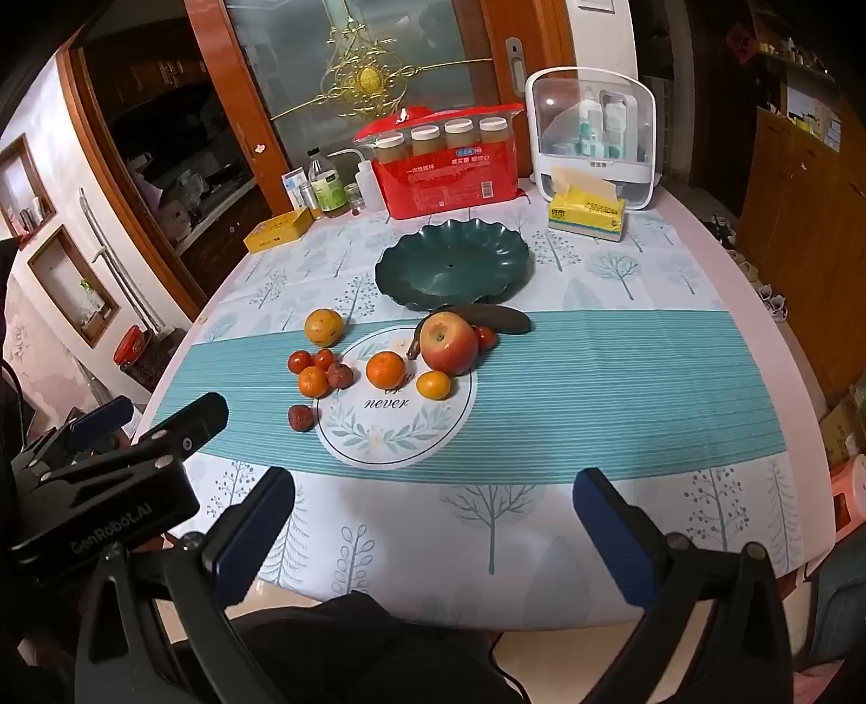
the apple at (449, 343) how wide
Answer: Around 2.6 inches across.
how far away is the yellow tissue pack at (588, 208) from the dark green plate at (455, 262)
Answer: I'd say 9.9 inches.
